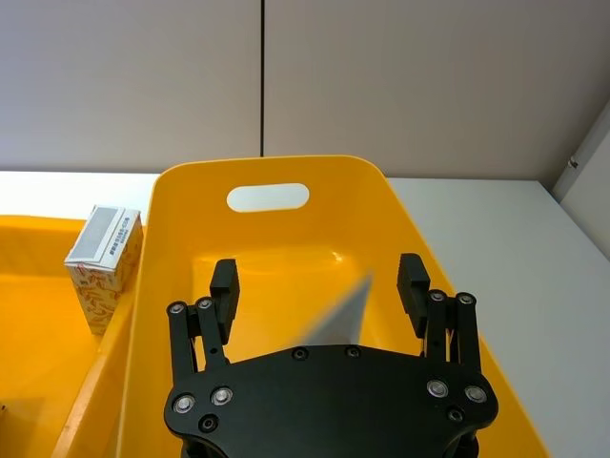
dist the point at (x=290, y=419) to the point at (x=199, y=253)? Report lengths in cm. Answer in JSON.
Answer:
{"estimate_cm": 29.6}
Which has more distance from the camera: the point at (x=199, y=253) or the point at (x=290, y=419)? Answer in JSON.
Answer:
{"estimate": "point at (x=199, y=253)"}
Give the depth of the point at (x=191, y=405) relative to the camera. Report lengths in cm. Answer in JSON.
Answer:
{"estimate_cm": 10.6}
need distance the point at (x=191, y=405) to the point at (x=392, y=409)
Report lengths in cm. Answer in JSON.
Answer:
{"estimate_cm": 5.6}
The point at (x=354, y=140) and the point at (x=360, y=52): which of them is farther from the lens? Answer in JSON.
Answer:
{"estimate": "point at (x=354, y=140)"}
